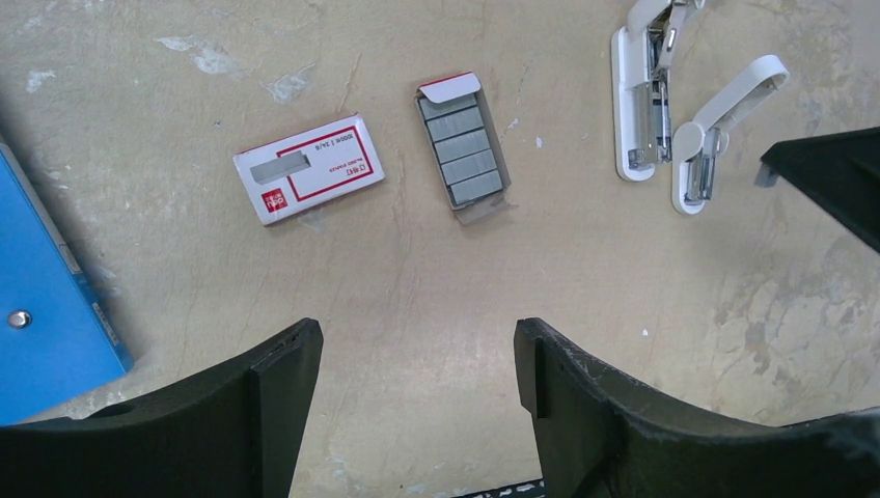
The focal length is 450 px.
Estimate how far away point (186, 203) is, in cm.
22.4
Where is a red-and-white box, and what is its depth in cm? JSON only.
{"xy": [312, 166], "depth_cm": 22.9}
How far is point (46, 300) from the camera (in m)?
0.189
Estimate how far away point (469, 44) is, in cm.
27.2
